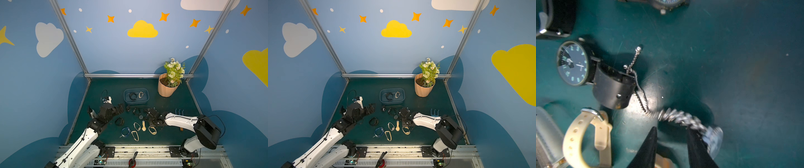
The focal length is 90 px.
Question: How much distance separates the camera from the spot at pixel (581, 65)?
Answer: about 8.5 centimetres

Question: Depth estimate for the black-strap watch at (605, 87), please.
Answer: about 7.1 centimetres

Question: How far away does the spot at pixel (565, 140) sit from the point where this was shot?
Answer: about 7.4 centimetres

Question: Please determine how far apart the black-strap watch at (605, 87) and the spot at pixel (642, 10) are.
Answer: about 7.2 centimetres

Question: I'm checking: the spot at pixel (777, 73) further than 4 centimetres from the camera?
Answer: yes

